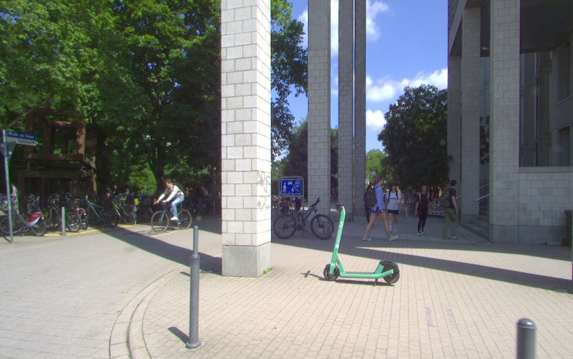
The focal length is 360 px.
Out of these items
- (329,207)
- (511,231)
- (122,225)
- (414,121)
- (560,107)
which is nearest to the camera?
(511,231)

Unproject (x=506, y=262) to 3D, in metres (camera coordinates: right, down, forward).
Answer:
(4.23, 1.52, 6.54)

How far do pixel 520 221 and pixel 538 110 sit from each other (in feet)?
50.9

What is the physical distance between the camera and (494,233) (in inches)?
379

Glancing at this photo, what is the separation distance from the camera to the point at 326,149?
36.8ft

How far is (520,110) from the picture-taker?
952 centimetres

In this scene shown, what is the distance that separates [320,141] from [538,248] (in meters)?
6.62

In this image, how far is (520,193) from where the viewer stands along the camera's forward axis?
943 centimetres

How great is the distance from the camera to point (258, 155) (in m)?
5.96

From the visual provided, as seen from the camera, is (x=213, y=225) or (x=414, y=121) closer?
(x=213, y=225)

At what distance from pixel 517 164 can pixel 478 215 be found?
222 inches

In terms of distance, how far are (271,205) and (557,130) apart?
19.0 m

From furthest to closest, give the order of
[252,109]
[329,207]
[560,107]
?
1. [560,107]
2. [329,207]
3. [252,109]

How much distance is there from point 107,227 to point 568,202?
14367 millimetres

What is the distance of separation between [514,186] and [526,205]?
0.58m

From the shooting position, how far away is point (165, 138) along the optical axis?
56.6 feet

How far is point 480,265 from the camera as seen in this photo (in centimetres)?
631

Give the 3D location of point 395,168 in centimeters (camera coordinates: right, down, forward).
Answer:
(752, -69, 2422)

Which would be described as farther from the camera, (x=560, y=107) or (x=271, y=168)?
(x=560, y=107)

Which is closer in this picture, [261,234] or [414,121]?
[261,234]

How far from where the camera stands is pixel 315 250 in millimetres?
8327

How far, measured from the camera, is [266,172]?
6.26 meters

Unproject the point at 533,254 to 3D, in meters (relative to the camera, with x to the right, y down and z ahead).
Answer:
(5.56, 1.61, 7.63)
